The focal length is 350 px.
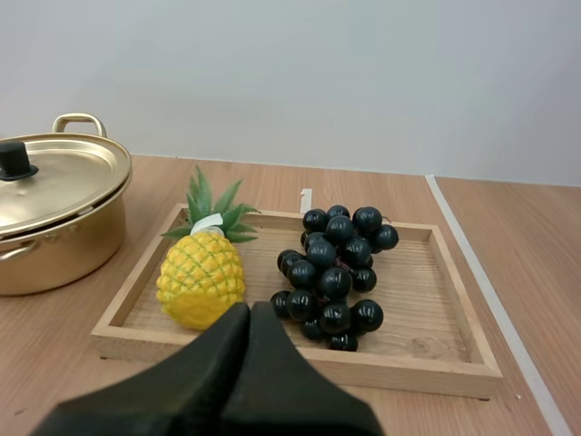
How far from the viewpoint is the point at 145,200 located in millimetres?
403

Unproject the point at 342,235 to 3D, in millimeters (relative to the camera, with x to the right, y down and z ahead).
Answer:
(38, 11, 267)

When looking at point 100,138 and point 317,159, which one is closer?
point 100,138

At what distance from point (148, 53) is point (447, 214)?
39.9 cm

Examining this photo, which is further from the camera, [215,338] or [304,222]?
[304,222]

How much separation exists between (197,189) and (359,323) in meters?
0.168

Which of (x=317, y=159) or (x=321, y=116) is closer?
(x=321, y=116)

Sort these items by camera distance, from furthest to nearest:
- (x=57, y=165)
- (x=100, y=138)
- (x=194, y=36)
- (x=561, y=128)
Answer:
(x=561, y=128), (x=194, y=36), (x=100, y=138), (x=57, y=165)

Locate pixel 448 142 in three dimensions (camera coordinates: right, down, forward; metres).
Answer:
(0.201, -0.102, 0.451)

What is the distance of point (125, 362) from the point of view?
0.237m

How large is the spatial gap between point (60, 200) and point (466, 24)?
42.5 centimetres

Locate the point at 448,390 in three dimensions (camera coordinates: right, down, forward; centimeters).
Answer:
(9.9, 10.7, 22.2)

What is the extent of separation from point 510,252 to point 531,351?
0.123m

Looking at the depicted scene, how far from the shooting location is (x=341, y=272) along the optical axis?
0.751ft

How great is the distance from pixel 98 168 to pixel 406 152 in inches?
14.14

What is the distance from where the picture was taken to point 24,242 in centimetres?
24.1

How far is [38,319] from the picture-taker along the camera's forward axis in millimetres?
263

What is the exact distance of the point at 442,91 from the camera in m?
0.414

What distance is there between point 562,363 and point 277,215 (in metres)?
0.252

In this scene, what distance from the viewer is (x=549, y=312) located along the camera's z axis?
0.942ft

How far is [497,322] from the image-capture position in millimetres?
277

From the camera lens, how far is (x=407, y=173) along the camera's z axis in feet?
1.576

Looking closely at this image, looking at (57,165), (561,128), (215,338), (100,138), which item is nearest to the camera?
(215,338)
